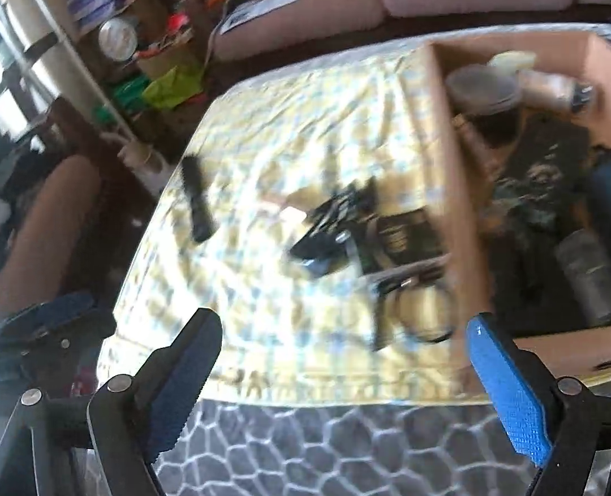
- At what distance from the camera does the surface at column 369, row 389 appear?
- 24.1 cm from the camera.
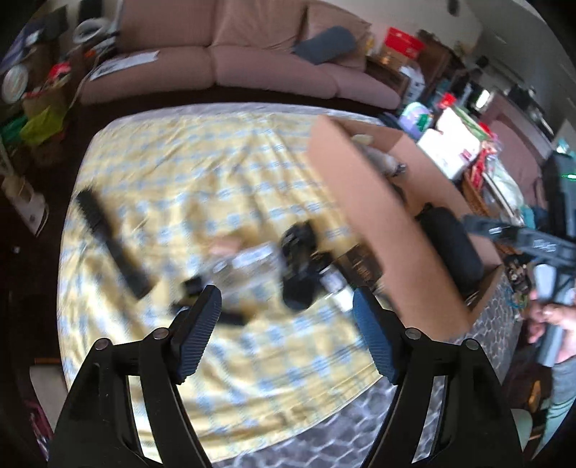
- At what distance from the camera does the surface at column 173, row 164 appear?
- 28.9 cm from the camera.
